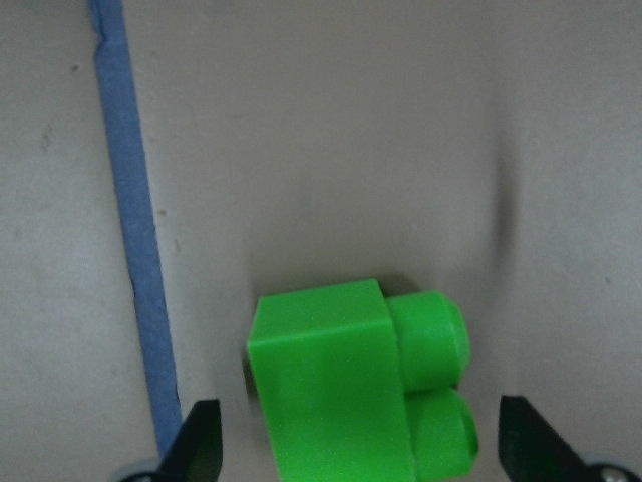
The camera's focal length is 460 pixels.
> how far is the green block at [339, 351] away from the gripper tips
Use cm. A rough figure will do.
5 cm
